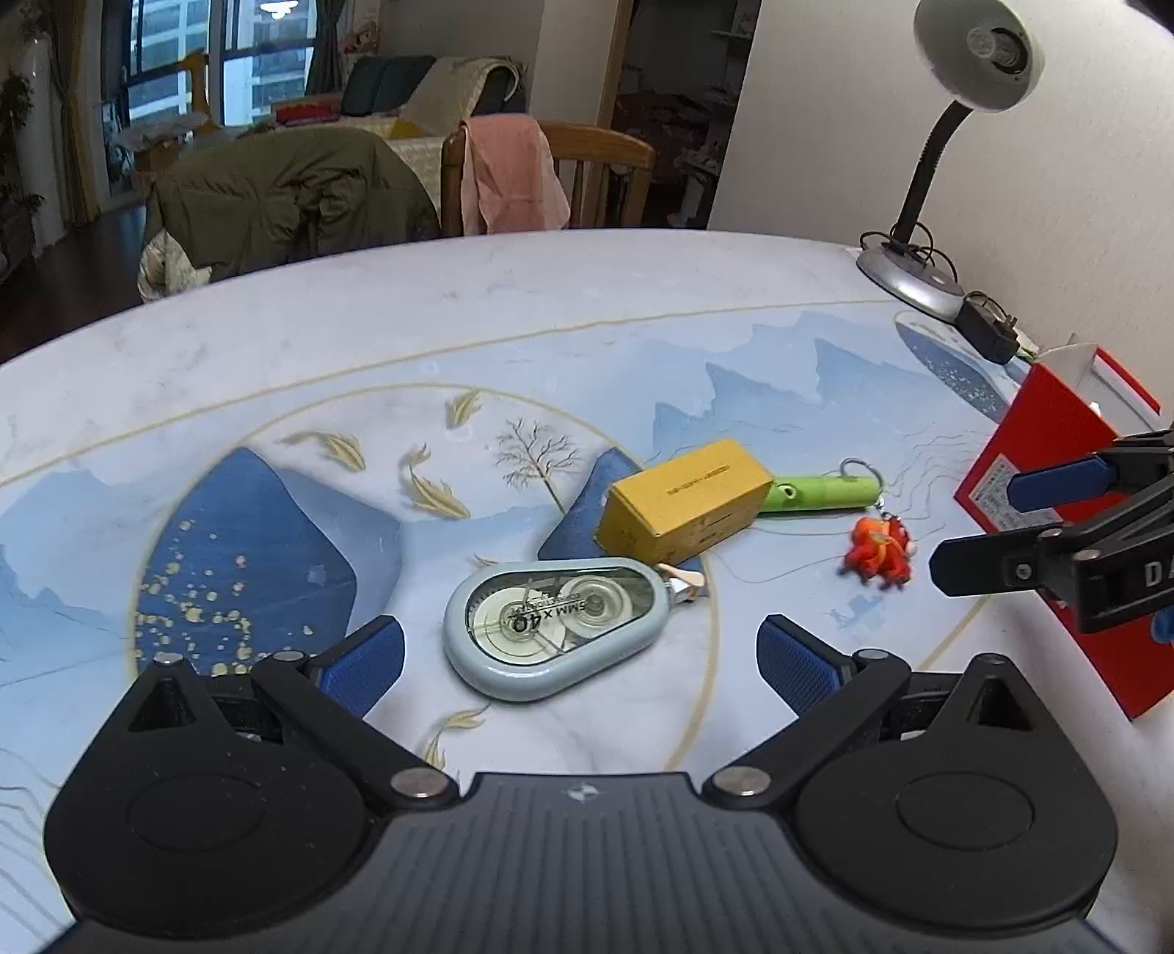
Q: Does the yellow carton @ (683, 500) measure narrower than 70 millimeters?
A: Yep.
Q: Is the correction tape dispenser to the left or right of the green tube in the image?
A: left
